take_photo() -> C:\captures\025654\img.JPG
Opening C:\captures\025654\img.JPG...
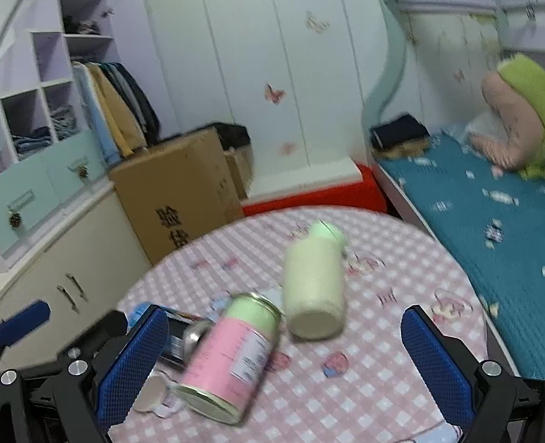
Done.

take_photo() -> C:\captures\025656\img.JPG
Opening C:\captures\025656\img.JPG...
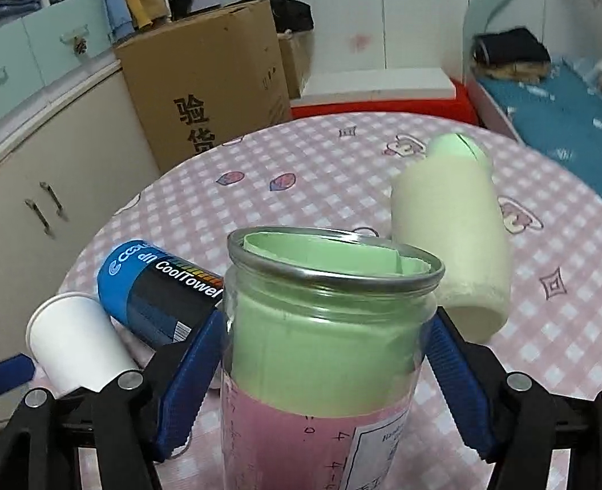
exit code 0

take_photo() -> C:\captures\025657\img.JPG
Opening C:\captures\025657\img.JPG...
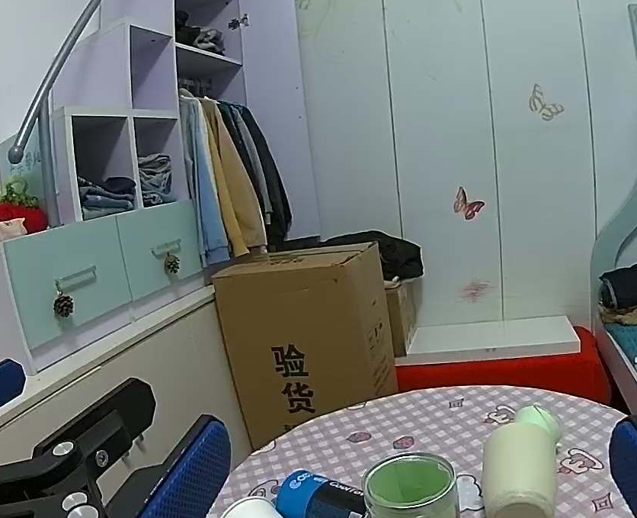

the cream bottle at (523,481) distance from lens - 0.35 m.
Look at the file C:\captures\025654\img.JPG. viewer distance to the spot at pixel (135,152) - 1.33 m.
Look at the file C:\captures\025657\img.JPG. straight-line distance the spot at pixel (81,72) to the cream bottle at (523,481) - 1.57 m.
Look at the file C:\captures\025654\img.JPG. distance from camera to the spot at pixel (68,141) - 1.00 m.
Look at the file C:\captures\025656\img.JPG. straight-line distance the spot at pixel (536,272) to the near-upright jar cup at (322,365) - 0.22 m.
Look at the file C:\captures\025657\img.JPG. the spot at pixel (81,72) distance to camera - 1.30 m.
